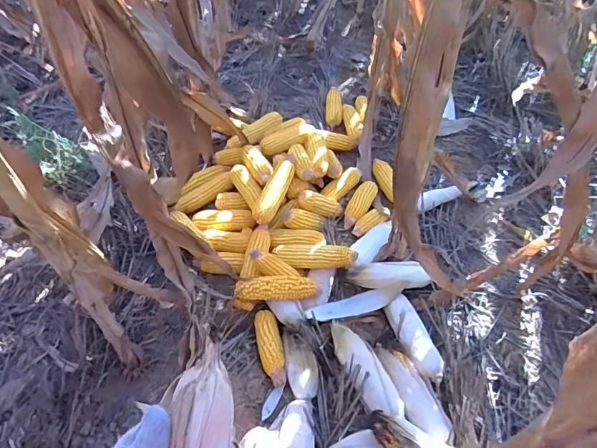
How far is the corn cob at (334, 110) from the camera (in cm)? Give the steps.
Opposite edges: (333, 86), (332, 130)
Physical size ≈ 15.2 cm
Apparent size = √((333 − 332)² + (130 − 86)²) = 44 px
Focal length ≈ 410 px
Distance from the camera = focal length × physical size ÷ apparent size = 410 × 15.2 ÷ 44 = 141.6 cm
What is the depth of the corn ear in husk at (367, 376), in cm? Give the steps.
Opposite edges: (336, 321), (393, 417)
Physical size ≈ 22.0 cm
Apparent size = √((393 − 336)² + (417 − 321)²) = 112 px
Distance from the camera = focal length × physical size ÷ apparent size = 410 × 22.0 ÷ 112 = 80.5 cm
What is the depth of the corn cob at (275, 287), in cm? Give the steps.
Opposite edges: (234, 289), (318, 287)
Physical size ≈ 18.8 cm
Apparent size = √((318 − 234)² + (289 − 287)²) = 84 px
Distance from the camera = focal length × physical size ÷ apparent size = 410 × 18.8 ÷ 84 = 91.8 cm
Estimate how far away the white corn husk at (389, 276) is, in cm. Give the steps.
Opposite edges: (346, 276), (430, 277)
Physical size ≈ 19.6 cm
Apparent size = √((430 − 346)² + (277 − 276)²) = 84 px
Distance from the camera = focal length × physical size ÷ apparent size = 410 × 19.6 ÷ 84 = 95.7 cm
